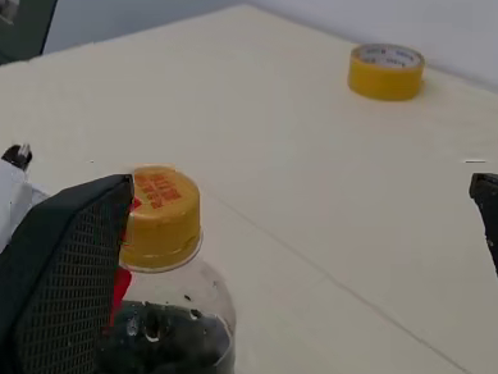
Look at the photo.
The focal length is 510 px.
What does the yellow tape roll measure across (cm)? Round it. Tell me briefly.
8 centimeters wide.
How far away from the viewer does the yellow tape roll sit (cm)? Round it. Tell me briefly.
Around 58 centimeters.
What's the 3D distance the laptop to the yellow tape roll (cm)? Round it. Tell me briefly.
Best guess: 74 centimeters.
